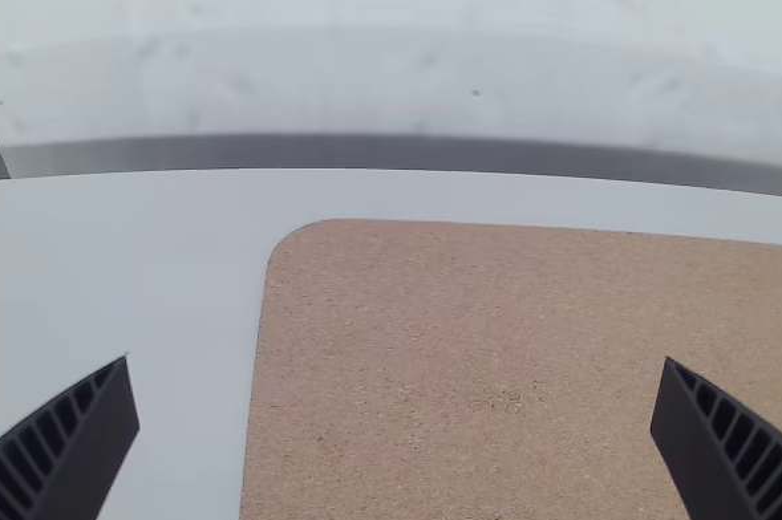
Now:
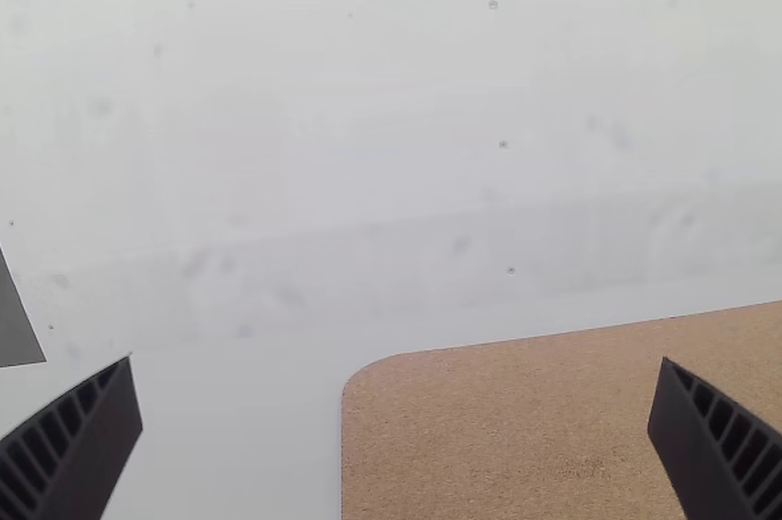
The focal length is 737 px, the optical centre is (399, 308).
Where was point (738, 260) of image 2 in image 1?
[713, 136]
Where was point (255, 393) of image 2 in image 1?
[180, 245]
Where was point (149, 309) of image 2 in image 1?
[97, 88]
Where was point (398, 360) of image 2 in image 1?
[332, 227]
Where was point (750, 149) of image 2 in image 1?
[751, 39]
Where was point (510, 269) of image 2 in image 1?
[473, 93]
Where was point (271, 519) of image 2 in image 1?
[180, 403]
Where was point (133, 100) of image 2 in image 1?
out of view
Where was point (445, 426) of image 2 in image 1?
[367, 319]
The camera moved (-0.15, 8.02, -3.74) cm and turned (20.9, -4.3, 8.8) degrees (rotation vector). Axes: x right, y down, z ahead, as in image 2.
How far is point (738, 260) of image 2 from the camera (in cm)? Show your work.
Match in image 1: (713, 136)
Lens distortion: too large to triangulate
Depth ≈ 81.5 cm
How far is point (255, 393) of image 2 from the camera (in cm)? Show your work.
Match in image 1: (180, 245)
Lens distortion: too large to triangulate
Depth ≈ 44.6 cm
